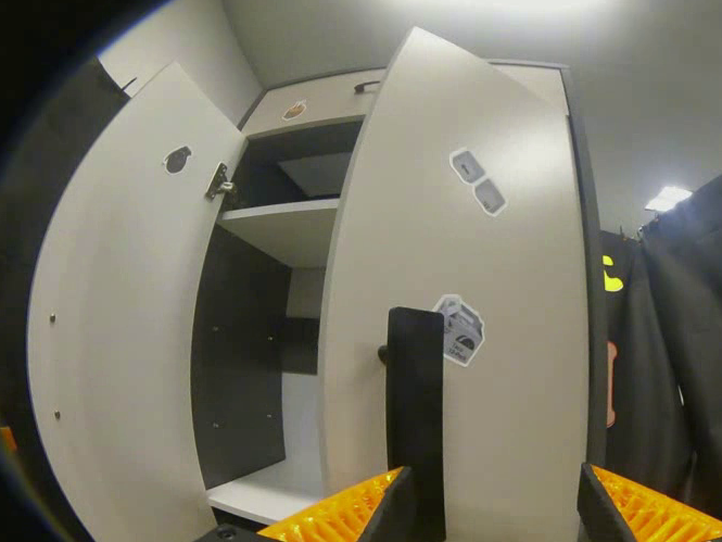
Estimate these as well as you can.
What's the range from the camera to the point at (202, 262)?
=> Depth: 21.0 inches.
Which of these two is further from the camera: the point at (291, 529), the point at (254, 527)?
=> That would be the point at (254, 527).
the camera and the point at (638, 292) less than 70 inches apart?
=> yes
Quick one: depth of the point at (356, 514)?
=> Close to 3.9 inches.
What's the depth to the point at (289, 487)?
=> Maybe 18.5 inches.
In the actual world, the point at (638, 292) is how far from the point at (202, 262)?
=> About 49.6 inches apart.
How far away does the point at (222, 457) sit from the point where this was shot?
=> Maybe 16.9 inches.
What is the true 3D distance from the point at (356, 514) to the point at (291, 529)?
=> Approximately 1.1 inches.
